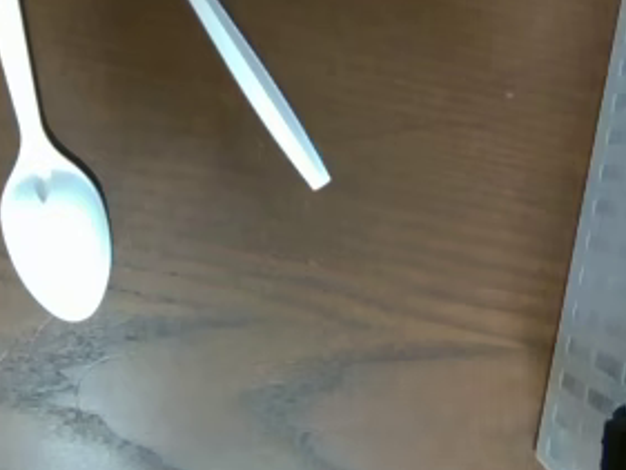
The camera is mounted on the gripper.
[request] Give me the range from the camera to the surface at (488, 453).
[reply] 30.1 cm
[request] What's the distance from my viewpoint to the surface at (535, 439)?
[reply] 30.4 cm
[request] does the surface at (252, 297) exceed 17 cm in distance from the camera
[reply] yes
[request] How far from the camera would you say the surface at (348, 399) is?
[reply] 28.7 cm
